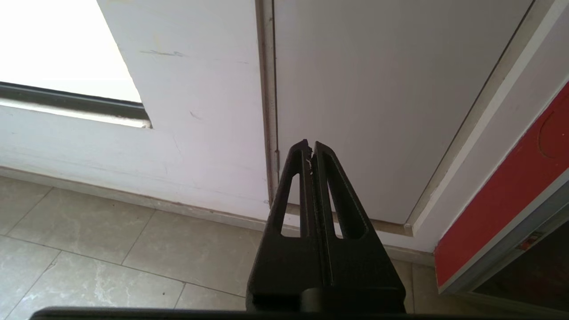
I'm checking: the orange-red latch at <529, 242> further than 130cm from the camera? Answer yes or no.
no
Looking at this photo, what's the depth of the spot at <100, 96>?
approximately 100.1cm
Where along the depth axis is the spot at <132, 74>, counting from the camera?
approximately 81.3cm
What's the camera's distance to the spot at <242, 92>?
approximately 77.9cm
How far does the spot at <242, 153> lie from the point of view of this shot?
approximately 95.4cm
